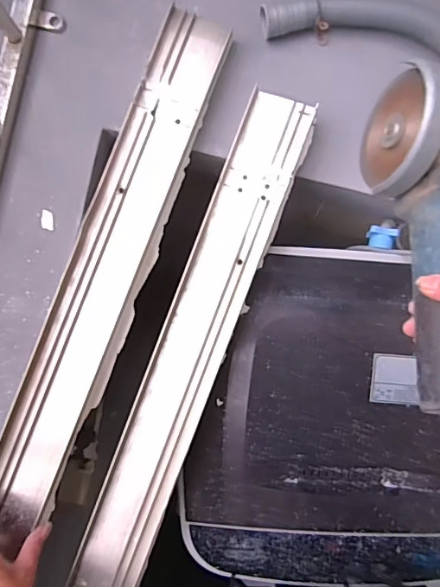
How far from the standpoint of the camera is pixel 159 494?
54.0 cm

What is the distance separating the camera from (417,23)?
60.6 centimetres

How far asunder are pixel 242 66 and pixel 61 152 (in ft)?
0.799

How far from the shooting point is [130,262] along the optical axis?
0.568m

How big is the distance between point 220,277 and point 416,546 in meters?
0.445

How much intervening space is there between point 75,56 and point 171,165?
0.581 feet

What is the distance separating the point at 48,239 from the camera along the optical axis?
23.40 inches

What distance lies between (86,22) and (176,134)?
0.584 ft

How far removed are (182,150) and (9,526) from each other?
484mm

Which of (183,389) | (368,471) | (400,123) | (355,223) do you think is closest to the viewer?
(400,123)

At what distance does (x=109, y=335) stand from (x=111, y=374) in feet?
0.177

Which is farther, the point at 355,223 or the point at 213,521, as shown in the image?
the point at 355,223

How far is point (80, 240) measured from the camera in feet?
1.862

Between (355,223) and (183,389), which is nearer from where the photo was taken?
(183,389)

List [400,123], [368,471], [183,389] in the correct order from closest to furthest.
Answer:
1. [400,123]
2. [183,389]
3. [368,471]

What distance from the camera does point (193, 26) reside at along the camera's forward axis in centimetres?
60.8

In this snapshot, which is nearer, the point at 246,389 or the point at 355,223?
the point at 246,389

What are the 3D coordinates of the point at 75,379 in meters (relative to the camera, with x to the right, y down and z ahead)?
(-0.169, 0.103, 0.556)

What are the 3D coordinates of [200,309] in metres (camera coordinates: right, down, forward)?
(-0.023, 0.021, 0.569)

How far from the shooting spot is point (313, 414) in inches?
22.99

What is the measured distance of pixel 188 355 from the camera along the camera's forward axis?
0.564 m

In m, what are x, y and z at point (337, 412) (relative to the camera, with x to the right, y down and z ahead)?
(0.143, 0.148, 0.586)

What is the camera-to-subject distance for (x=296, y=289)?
23.54 inches
